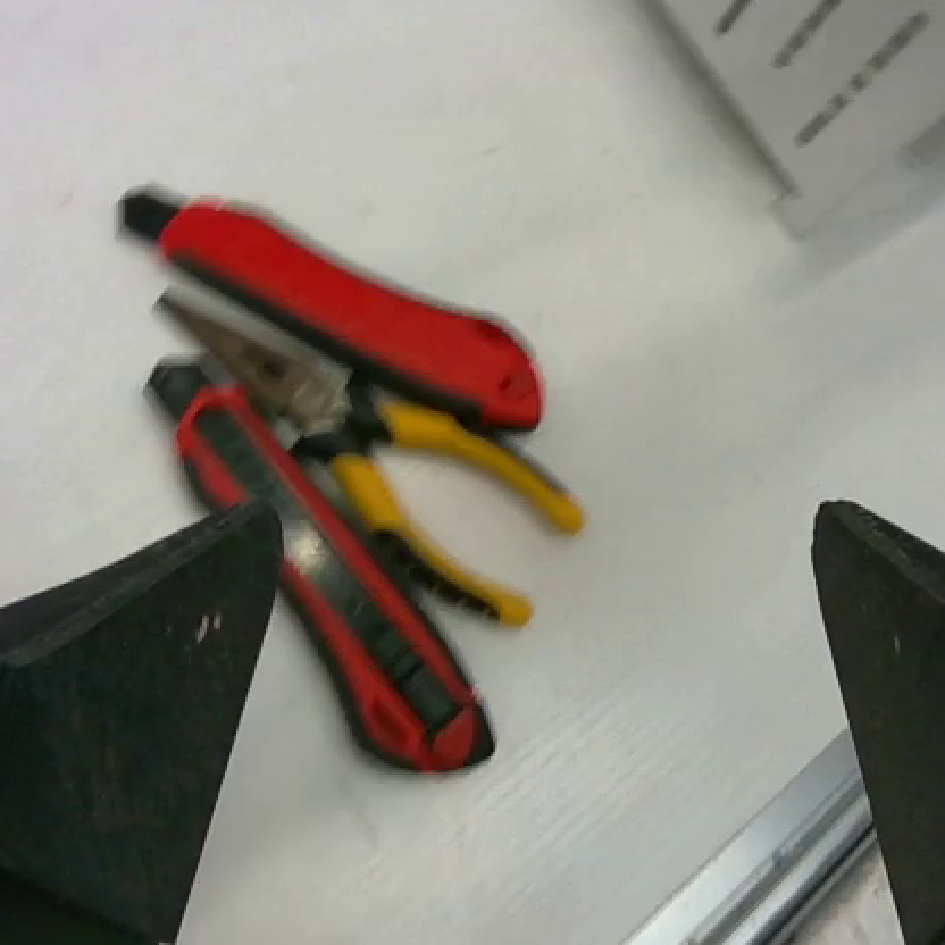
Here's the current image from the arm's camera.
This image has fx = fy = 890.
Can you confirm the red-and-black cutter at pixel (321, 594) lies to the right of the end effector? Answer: no
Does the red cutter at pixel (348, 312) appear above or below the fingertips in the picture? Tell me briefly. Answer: The red cutter at pixel (348, 312) appears above the fingertips in the picture.
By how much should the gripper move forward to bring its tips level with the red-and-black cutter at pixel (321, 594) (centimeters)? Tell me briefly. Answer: 4.9 cm from the fingertips.
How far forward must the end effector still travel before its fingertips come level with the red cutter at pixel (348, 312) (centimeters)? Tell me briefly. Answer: Approx. 13.9 cm.
